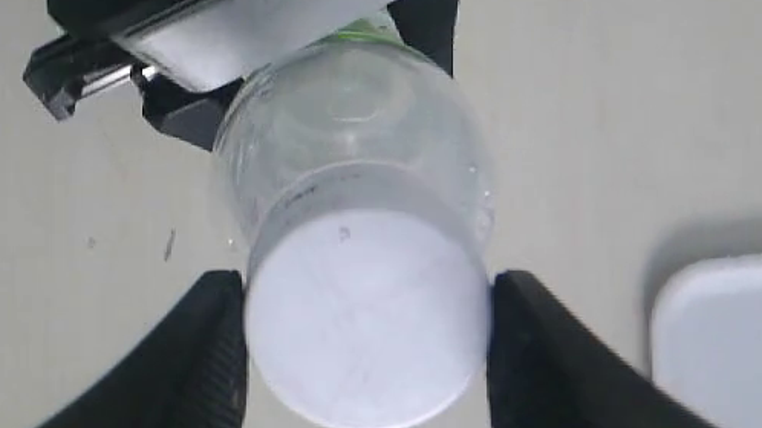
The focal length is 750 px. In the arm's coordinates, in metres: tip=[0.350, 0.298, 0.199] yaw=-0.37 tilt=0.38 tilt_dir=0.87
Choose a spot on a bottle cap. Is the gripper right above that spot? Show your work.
Bottle cap: at (360, 349)
Going straight down, the gripper lands at: (291, 196)
Gap right in the image ≈ -0.005 m (measured parallel to the ground, though from here the point appears right of the landing spot)
Gap up in the image ≈ 0.005 m (measured parallel to the ground, though from here the point appears below the landing spot)
Image right, in the arm's axes = (cos(yaw), sin(yaw)) = (cos(-0.37), sin(-0.37)) = (0.932, -0.362)
Image up, in the arm's axes = (-sin(yaw), cos(yaw)) = (0.362, 0.932)
Move = gap right × image right + gap up × image up = -0.005 × (0.932, -0.362) + 0.005 × (0.362, 0.932) = (-0.003, 0.006) m
New position = tip + move = (0.350, 0.298) + (-0.003, 0.006) = (0.347, 0.304) m
Distance to move = √((-0.003)² + 0.006²) = 0.007 m
Lined up (within 0.02 m)? 0.007 < 0.02, so yes
